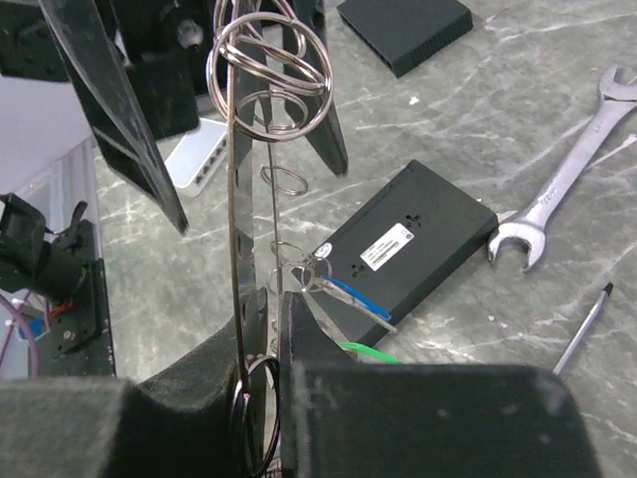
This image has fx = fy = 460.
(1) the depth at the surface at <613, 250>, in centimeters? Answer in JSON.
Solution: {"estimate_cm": 35.6}
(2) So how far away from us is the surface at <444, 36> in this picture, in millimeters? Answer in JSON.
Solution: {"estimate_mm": 520}
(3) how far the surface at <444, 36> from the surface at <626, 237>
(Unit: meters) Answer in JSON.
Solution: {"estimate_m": 0.293}
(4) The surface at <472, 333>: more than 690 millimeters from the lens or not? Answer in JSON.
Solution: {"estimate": false}
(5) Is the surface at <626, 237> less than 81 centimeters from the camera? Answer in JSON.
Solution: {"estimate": true}
